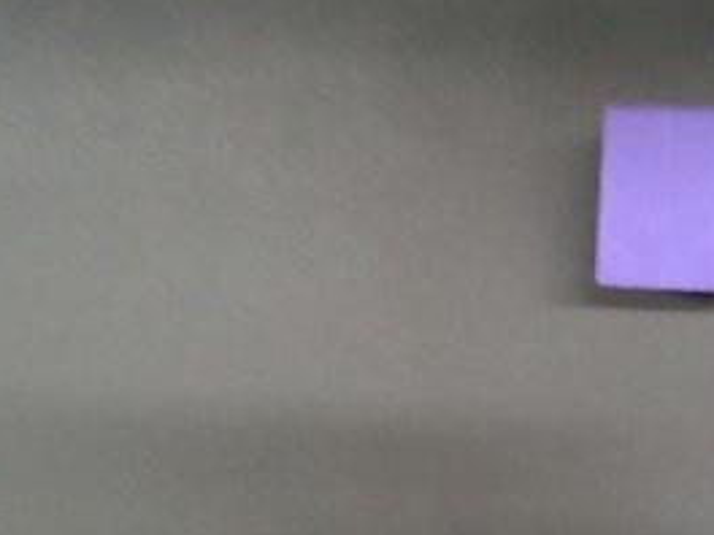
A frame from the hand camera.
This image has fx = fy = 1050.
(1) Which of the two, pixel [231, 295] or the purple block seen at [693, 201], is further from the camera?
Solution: pixel [231, 295]
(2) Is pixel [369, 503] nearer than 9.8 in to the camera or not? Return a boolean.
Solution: false
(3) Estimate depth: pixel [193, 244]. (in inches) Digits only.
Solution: 17.9
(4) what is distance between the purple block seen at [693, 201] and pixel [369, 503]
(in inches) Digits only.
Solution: 7.5
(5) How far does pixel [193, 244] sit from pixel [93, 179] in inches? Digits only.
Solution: 2.1
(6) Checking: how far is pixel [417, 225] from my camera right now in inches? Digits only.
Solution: 16.6
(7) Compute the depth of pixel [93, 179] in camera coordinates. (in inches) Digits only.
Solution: 18.4
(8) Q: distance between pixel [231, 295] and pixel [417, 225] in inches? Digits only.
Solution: 3.4
